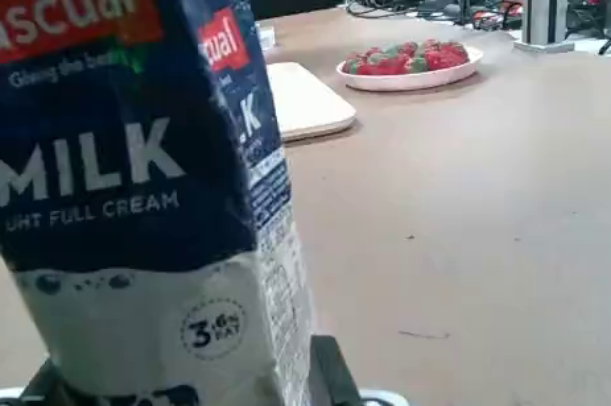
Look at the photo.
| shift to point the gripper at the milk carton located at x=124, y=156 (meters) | left by 0.01, up by 0.07 |
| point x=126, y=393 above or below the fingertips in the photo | below |
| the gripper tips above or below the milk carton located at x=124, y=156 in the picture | below |
